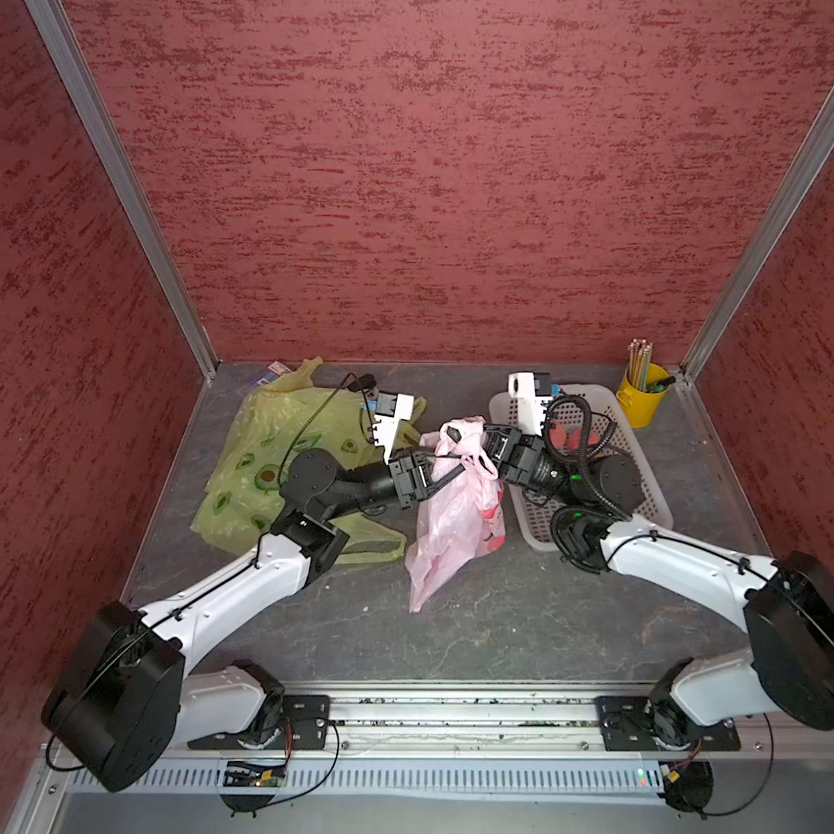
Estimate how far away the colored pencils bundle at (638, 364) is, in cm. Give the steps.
Actual size ~ 10.7 cm
Edges: (634, 389), (642, 338)
Size in pixels = sqrt((642 - 634)**2 + (389 - 338)**2) = 52 px
Focal length ~ 500 px
Distance = focal length * actual size / size in pixels = 500 * 10.7 / 52 = 102.9 cm
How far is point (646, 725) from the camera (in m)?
0.753
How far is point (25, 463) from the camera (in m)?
0.700
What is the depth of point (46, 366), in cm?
73.8
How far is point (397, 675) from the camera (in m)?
0.799
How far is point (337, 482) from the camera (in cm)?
56.0
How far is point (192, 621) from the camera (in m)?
0.459
